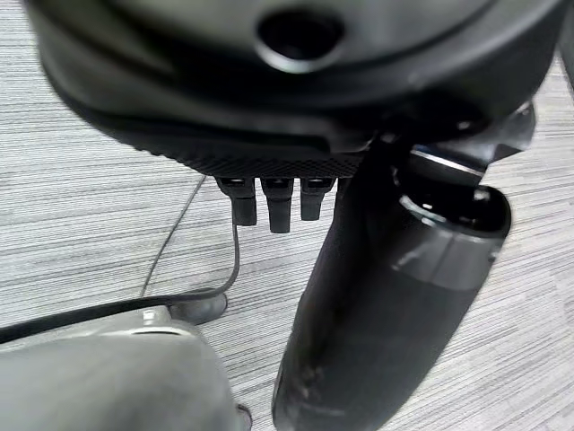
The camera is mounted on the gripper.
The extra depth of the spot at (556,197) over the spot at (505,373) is 244 mm.
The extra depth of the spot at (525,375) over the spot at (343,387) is 761 mm.
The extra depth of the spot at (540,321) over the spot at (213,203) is 334 mm.
